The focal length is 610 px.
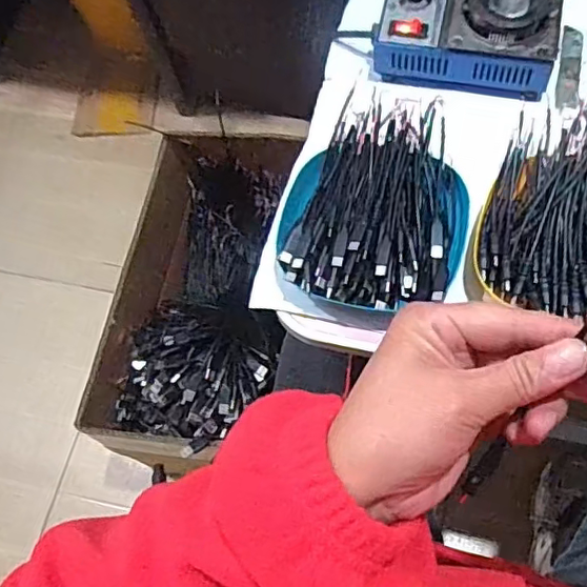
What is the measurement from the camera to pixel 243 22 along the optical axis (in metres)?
0.99

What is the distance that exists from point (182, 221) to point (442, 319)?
75.4cm

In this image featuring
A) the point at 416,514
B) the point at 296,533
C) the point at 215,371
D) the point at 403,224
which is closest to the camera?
the point at 296,533

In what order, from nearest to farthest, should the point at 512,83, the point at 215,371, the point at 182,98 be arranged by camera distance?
the point at 512,83 < the point at 215,371 < the point at 182,98

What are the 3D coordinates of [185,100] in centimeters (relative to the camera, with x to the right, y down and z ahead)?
(-19.5, -35.3, 122.3)

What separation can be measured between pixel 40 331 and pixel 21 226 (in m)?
0.24

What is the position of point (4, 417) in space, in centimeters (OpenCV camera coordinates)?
(-50.9, 22.4, 113.2)

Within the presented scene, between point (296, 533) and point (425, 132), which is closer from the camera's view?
point (296, 533)

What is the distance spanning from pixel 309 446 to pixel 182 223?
75.8cm

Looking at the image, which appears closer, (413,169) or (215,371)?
(413,169)

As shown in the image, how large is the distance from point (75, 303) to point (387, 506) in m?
1.02

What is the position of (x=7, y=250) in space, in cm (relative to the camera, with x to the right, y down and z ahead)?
(-54.0, -7.5, 125.8)

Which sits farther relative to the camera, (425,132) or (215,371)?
(215,371)

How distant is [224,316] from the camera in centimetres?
78.3

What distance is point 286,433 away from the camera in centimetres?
26.3

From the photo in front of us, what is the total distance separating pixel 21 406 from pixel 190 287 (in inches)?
16.07

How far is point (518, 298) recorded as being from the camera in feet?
1.42

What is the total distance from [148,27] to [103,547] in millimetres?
1002

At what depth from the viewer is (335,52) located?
585 mm

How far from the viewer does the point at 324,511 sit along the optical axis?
236mm

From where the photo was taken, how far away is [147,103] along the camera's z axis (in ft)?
4.20

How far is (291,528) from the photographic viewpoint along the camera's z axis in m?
0.24

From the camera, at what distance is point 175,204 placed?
940 mm
